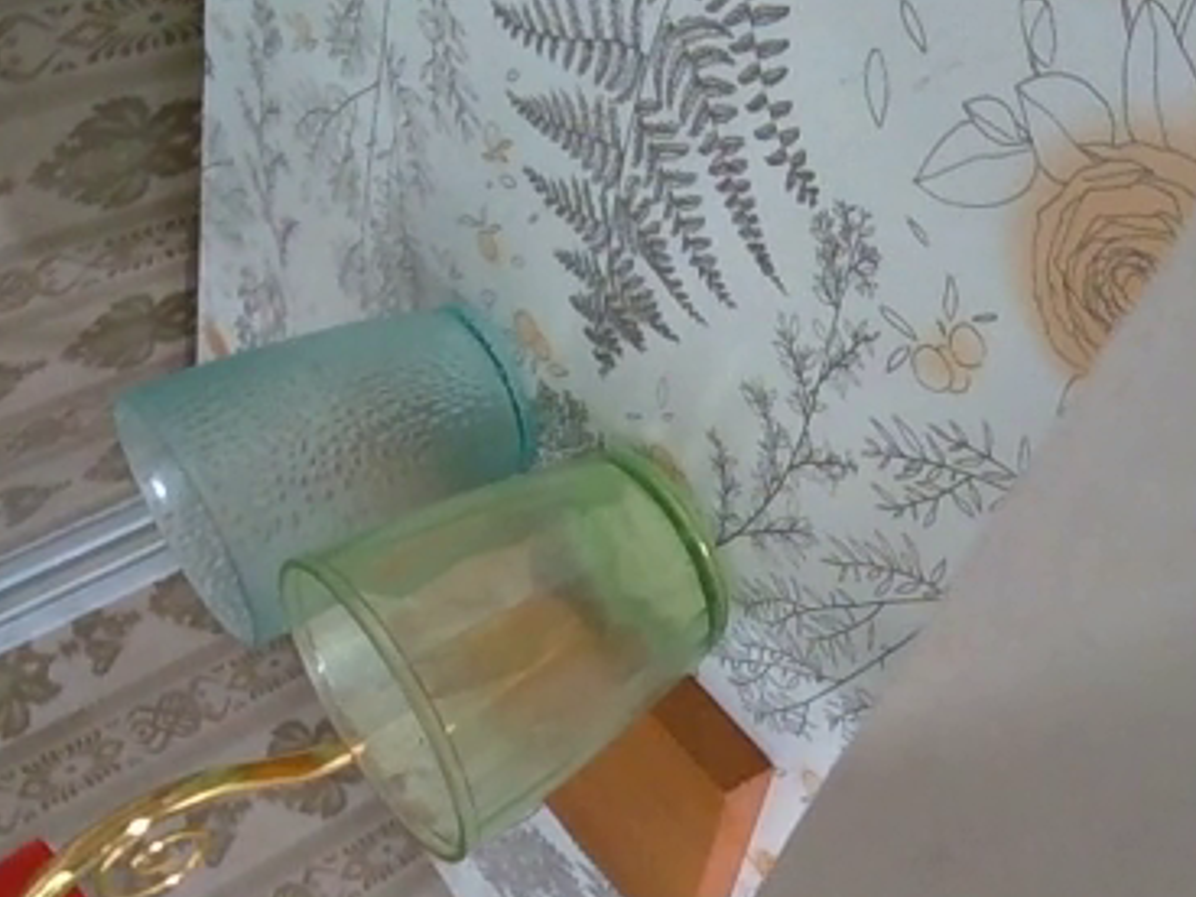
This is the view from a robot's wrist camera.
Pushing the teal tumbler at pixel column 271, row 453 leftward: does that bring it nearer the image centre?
No
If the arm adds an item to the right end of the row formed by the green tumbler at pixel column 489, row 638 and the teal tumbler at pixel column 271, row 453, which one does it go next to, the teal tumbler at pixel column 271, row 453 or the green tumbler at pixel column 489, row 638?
The green tumbler
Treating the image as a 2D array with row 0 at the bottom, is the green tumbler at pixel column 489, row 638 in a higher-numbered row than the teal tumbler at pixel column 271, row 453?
No
